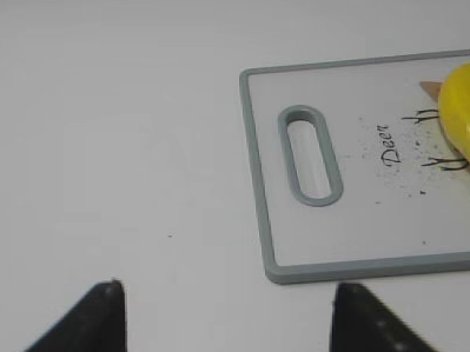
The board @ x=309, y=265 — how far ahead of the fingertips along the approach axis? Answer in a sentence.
In the pointing direction, the distance still to close between the jaws and the board is 0.249 m.
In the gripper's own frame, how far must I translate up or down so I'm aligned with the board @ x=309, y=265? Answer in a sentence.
In the tool frame, the vertical correction needed to align with the board @ x=309, y=265 is 0.126 m down.
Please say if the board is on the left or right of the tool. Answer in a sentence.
Relative to my fingers, the board is on my right.
